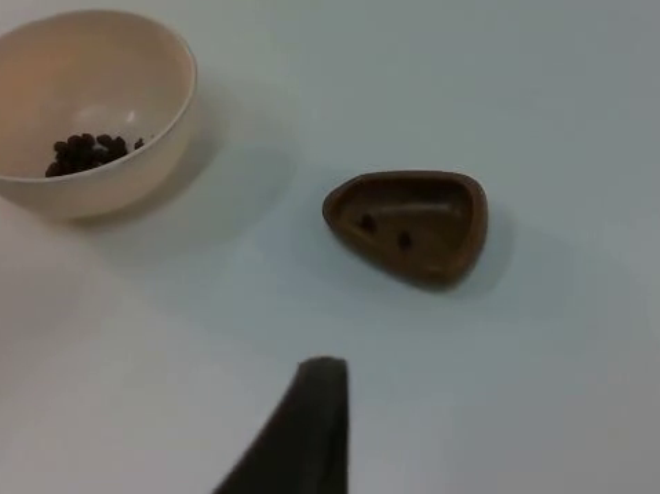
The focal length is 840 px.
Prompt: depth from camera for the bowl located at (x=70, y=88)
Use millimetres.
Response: 549

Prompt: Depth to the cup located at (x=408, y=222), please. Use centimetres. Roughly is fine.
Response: 49

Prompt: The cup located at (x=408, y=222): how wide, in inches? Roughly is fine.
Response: 3

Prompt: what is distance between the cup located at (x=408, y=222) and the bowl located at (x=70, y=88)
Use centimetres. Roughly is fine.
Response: 24

